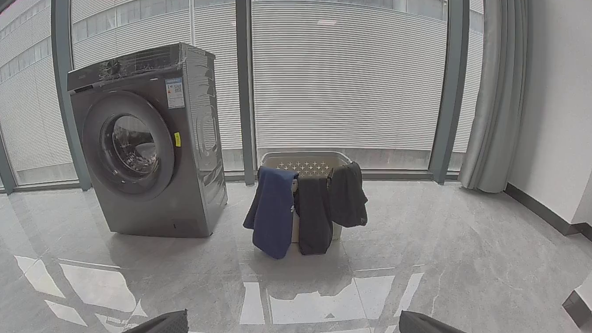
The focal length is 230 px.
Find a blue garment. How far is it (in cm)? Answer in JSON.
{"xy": [270, 211], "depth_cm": 86.1}
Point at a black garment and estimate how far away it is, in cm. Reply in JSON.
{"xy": [347, 197], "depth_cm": 85.6}
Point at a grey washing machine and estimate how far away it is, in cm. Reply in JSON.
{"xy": [144, 108], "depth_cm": 73.0}
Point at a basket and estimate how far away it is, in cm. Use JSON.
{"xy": [311, 164], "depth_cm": 109.9}
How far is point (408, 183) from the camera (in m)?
1.62
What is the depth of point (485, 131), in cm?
127.2
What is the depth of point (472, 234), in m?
1.02
